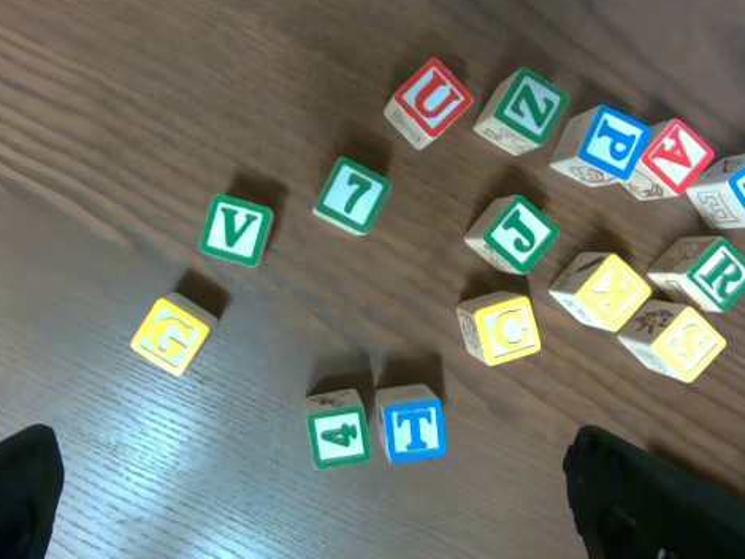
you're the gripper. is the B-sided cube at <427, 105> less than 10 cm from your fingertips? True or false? False
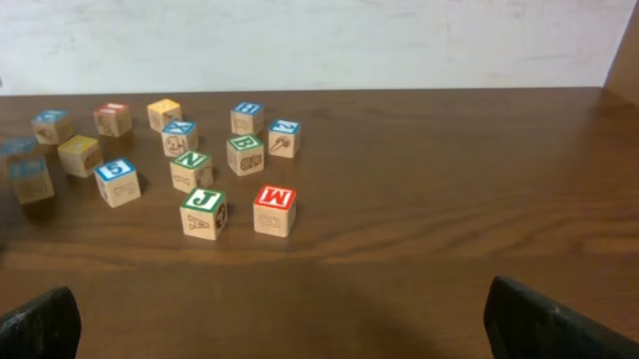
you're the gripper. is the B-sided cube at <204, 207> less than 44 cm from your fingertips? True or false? True
